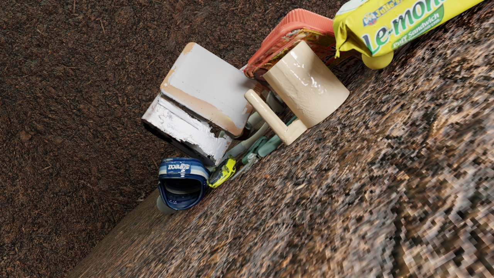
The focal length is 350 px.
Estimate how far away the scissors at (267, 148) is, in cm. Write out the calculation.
Edges: (230, 179), (296, 116)
Actual span across the view ≈ 16.3 cm
Span in the image = sqrt((296 - 230)^2 + (179 - 116)^2) = 91 px
Depth = focal length * actual span / span in the image = 350 * 16.3 / 91 = 62.7 cm
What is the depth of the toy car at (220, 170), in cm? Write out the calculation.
Edges: (208, 185), (235, 160)
Actual span across the view ≈ 7.3 cm
Span in the image = sqrt((235 - 208)^2 + (185 - 160)^2) = 37 px
Depth = focal length * actual span / span in the image = 350 * 7.3 / 37 = 69.1 cm
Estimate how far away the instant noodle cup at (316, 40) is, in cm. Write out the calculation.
Edges: (240, 68), (360, 58)
Actual span across the view ≈ 21.4 cm
Span in the image = sqrt((360 - 240)^2 + (68 - 58)^2) = 120 px
Depth = focal length * actual span / span in the image = 350 * 21.4 / 120 = 62.4 cm
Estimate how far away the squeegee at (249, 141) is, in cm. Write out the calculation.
Edges: (274, 95), (211, 172)
Actual span across the view ≈ 23.0 cm
Span in the image = sqrt((274 - 211)^2 + (172 - 95)^2) = 99 px
Depth = focal length * actual span / span in the image = 350 * 23.0 / 99 = 81.3 cm
